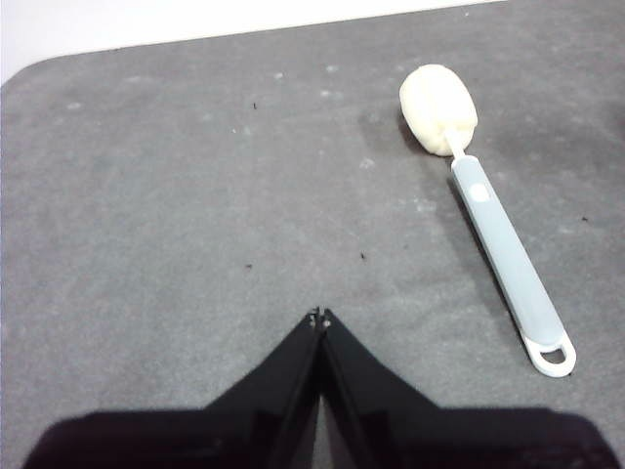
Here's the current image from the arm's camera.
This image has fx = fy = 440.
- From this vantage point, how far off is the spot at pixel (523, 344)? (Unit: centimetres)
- Approx. 22 cm.
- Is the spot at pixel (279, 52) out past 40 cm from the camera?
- Yep.
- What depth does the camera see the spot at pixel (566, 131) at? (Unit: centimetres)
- Approx. 37 cm.
